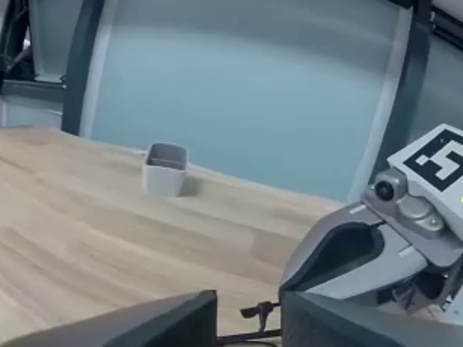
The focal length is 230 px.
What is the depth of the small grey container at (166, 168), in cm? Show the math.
True span ≈ 8.8 cm
Edge pixels: (144, 170), (186, 170)
Span in the image = 186 − 144 = 42 px
Distance = focal length × true span ÷ span in the image = 230 × 8.8 ÷ 42 = 48.2 cm
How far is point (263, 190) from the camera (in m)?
0.690
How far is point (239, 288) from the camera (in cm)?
26.3
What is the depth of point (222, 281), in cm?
26.8
